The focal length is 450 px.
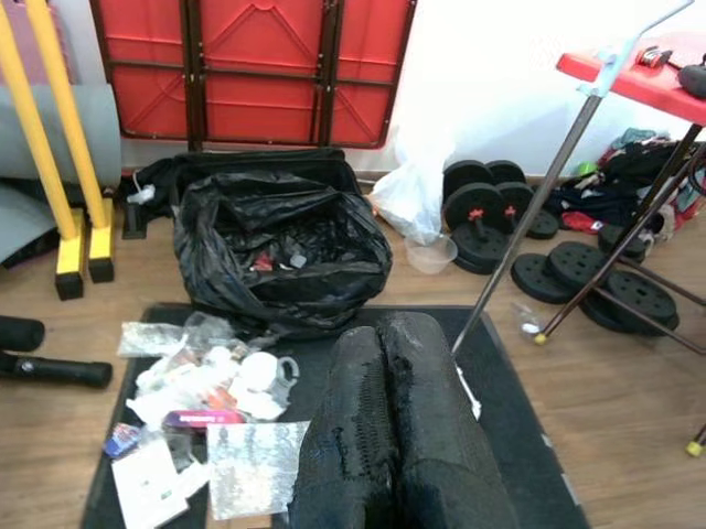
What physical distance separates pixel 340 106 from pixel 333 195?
41.6 centimetres

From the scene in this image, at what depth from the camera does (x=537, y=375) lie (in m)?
1.160

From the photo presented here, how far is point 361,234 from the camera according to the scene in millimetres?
1116

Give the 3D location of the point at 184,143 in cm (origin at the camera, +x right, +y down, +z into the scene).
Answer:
(-54.7, -37.5, 139.1)

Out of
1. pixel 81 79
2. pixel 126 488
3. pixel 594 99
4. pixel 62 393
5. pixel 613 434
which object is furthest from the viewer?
pixel 81 79

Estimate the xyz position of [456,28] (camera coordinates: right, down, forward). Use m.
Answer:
(0.303, -0.744, 1.405)

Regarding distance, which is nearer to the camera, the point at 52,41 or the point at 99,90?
the point at 52,41

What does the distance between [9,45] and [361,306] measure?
91.1cm

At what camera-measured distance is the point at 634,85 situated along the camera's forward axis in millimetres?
747

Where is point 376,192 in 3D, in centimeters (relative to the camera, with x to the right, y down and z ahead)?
(5.7, -23.9, 149.6)

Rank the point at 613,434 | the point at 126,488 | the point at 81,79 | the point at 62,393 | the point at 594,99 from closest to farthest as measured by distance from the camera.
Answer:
the point at 594,99 → the point at 126,488 → the point at 62,393 → the point at 613,434 → the point at 81,79

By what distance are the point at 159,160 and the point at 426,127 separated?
0.913 meters

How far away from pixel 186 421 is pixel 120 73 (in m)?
0.956

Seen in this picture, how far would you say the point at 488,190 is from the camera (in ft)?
4.757

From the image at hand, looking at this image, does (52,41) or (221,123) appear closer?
(52,41)

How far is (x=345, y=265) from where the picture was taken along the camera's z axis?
1035 mm

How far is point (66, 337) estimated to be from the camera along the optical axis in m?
1.015

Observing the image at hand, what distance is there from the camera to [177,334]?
102.7cm

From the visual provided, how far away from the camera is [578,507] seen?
0.918 metres

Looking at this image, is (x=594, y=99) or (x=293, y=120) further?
(x=293, y=120)

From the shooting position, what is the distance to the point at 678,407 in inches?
46.11

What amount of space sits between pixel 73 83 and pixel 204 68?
14.17 inches

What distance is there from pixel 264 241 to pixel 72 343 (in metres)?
0.496
